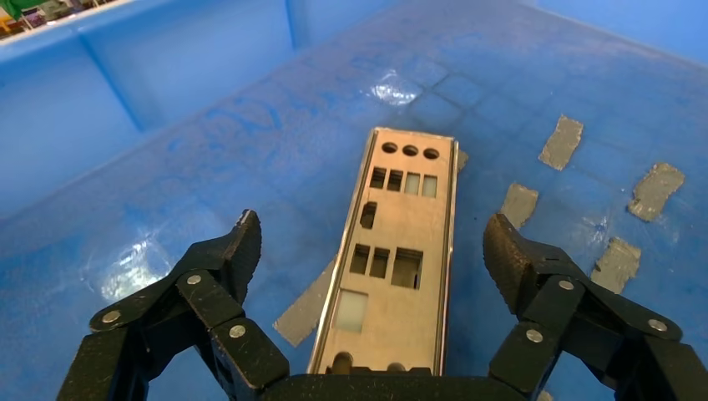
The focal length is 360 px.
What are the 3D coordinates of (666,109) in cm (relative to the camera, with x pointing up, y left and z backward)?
(6.3, -20.4, -23.5)

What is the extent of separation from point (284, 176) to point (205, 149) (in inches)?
2.23

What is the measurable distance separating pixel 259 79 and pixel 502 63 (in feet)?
0.60

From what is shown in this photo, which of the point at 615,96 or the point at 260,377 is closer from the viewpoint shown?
the point at 260,377

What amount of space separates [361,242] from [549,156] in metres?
0.13

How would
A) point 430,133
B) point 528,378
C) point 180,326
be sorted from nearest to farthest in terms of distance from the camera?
point 528,378 < point 180,326 < point 430,133

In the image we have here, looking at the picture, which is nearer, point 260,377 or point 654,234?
point 260,377

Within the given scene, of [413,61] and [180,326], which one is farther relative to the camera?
[413,61]

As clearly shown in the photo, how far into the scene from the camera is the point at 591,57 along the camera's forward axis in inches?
10.93

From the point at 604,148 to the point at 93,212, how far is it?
296mm

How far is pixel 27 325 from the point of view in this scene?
0.532 ft

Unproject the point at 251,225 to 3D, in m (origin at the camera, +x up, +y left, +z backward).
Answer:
(-0.008, 0.041, -0.146)

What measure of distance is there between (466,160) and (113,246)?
0.647ft

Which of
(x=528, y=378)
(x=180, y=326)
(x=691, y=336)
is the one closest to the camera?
(x=528, y=378)

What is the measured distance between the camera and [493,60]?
0.904 feet

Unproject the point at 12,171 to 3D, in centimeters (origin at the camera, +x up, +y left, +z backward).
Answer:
(1.8, 18.2, -19.1)

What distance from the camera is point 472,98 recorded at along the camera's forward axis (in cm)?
24.8

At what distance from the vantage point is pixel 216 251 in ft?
0.41

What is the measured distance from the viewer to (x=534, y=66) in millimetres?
270

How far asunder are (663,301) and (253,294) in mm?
180

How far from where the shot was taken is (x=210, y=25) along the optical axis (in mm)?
225

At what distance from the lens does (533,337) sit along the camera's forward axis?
0.08m

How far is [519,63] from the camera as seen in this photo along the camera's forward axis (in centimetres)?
27.4
